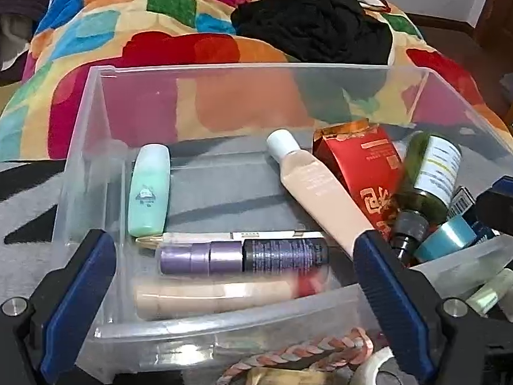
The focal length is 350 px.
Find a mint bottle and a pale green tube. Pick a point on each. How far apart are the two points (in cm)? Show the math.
Mint bottle: at (150, 189), depth ≈ 20.8 cm
Pale green tube: at (491, 292), depth ≈ 16.0 cm
Offset across the image ≈ 21.8 cm
Depth offset = 20.8 - 16.0 = 4.8 cm
Total distance = √(offset across the image² + depth offset²) = √(21.8² + 4.8²) = 22.3 cm
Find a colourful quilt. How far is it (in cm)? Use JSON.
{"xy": [211, 0], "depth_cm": 68.6}
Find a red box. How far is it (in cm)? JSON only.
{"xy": [362, 167], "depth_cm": 22.9}
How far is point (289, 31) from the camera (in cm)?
58.8
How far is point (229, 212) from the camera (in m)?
0.221
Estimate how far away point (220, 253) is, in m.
0.169
